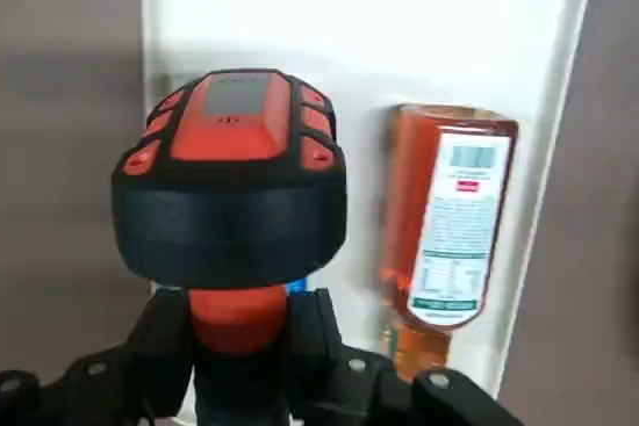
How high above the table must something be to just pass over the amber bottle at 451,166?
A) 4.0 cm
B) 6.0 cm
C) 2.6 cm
B)
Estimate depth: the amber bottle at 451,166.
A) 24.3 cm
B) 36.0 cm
A)
